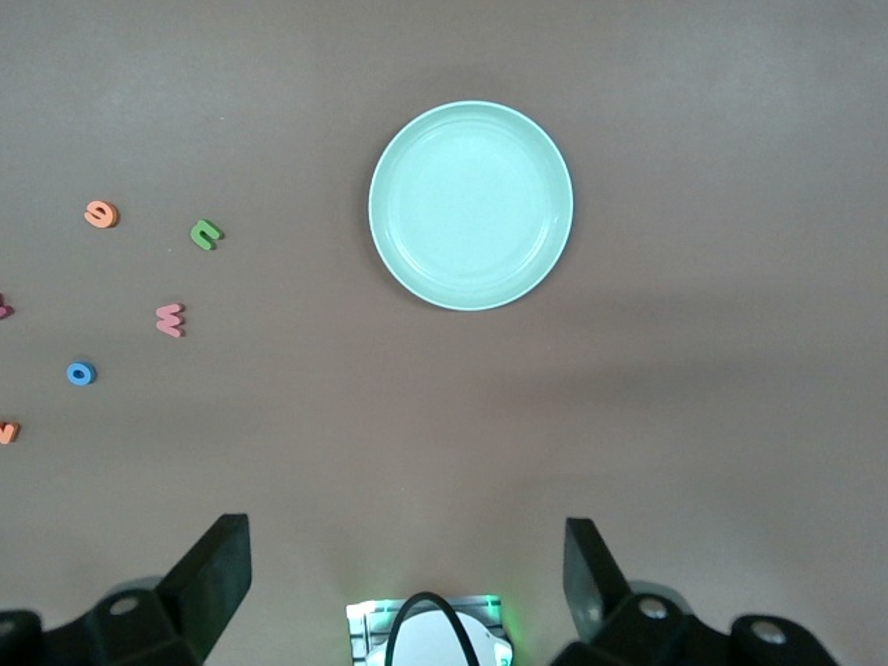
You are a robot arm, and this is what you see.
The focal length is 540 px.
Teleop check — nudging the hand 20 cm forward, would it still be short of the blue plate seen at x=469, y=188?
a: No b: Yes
b
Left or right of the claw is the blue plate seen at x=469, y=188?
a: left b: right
b
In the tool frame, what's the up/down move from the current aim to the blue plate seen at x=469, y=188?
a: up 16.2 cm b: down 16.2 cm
a
